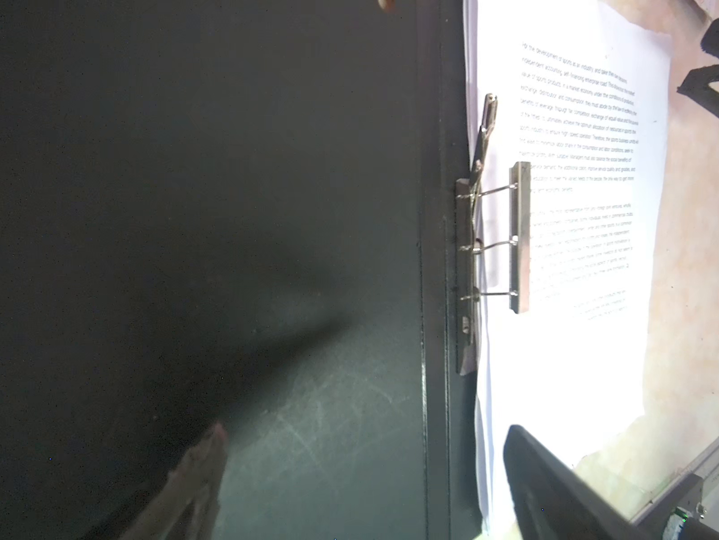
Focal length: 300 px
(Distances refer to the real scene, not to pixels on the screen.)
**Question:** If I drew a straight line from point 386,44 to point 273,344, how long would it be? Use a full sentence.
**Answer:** In the real scene, point 386,44 and point 273,344 are separated by 0.121m, point to point.

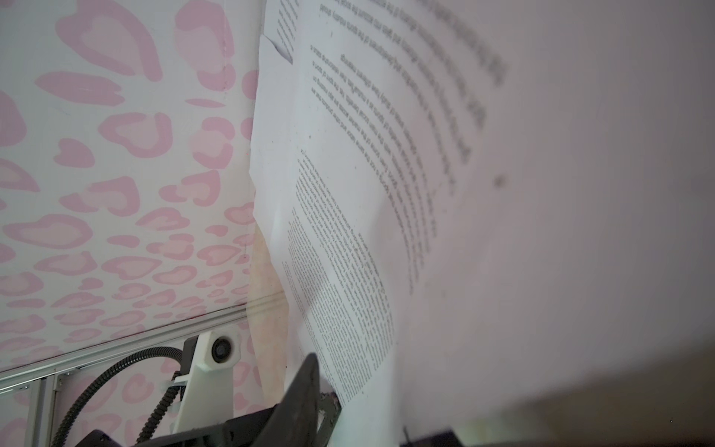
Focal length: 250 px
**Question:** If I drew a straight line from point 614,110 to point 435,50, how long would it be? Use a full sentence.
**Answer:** In the real scene, point 614,110 and point 435,50 are separated by 0.054m, point to point.

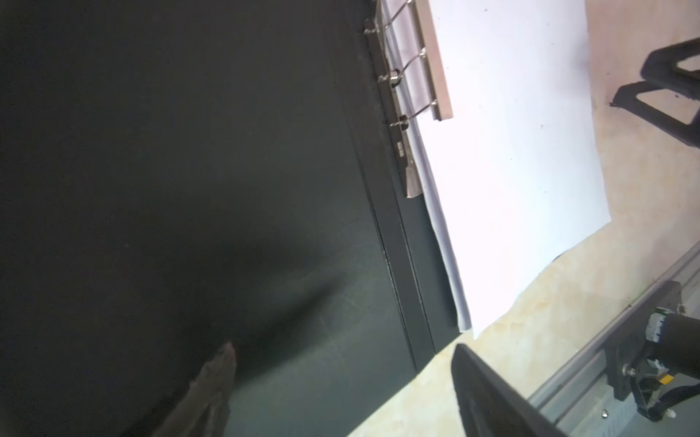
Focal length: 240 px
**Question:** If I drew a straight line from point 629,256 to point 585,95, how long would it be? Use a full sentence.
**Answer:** In the real scene, point 629,256 and point 585,95 are separated by 0.202m, point to point.

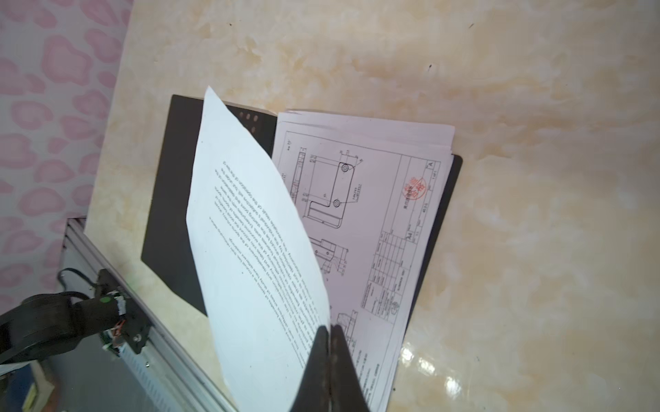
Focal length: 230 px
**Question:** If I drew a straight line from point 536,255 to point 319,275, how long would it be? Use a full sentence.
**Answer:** In the real scene, point 536,255 and point 319,275 are separated by 0.204m, point to point.

